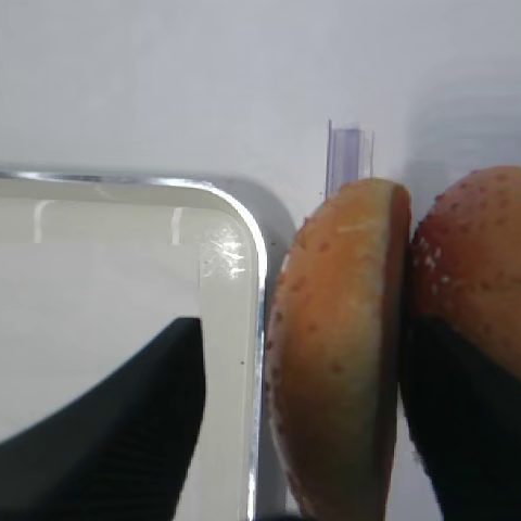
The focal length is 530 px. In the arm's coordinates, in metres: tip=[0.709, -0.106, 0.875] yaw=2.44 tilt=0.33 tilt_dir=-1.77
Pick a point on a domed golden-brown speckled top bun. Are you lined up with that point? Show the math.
Domed golden-brown speckled top bun: pixel (331, 382)
Where the gripper would land: (307, 352)
Gap right in the image ≈ 0.009 m
Gap up in the image ≈ 0.002 m
Image right, in the arm's axes = (cos(yaw), sin(yaw)) = (cos(2.44), sin(2.44)) = (-0.764, 0.645)
Image up, in the arm's axes = (-sin(yaw), cos(yaw)) = (-0.645, -0.764)
Move = gap right × image right + gap up × image up = 0.009 × (-0.764, 0.645) + 0.002 × (-0.645, -0.764) = (-0.008, 0.004) m
New position = tip + move = (0.709, -0.106) + (-0.008, 0.004) = (0.701, -0.102) m
Length of the move = √((-0.008)² + 0.004²) = 0.009 m
Lined up (within 0.02 m)? 0.009 < 0.02, so yes
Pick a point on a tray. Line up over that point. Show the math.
Tray: pixel (80, 265)
Where the gripper would land: (307, 352)
Gap right in the image ≈ -0.108 m
Gap up in the image ≈ 0.006 m
Image right, in the arm's axes = (cos(yaw), sin(yaw)) = (cos(2.44), sin(2.44)) = (-0.764, 0.645)
Image up, in the arm's axes = (-sin(yaw), cos(yaw)) = (-0.645, -0.764)
Move = gap right × image right + gap up × image up = -0.108 × (-0.764, 0.645) + 0.006 × (-0.645, -0.764) = (0.079, -0.074) m
New position = tip + move = (0.709, -0.106) + (0.079, -0.074) = (0.788, -0.180) m
Length of the move = √(0.079² + (-0.074)²) = 0.108 m
Lined up before moving (within 0.02 m)? 0.108 ≥ 0.02, so no
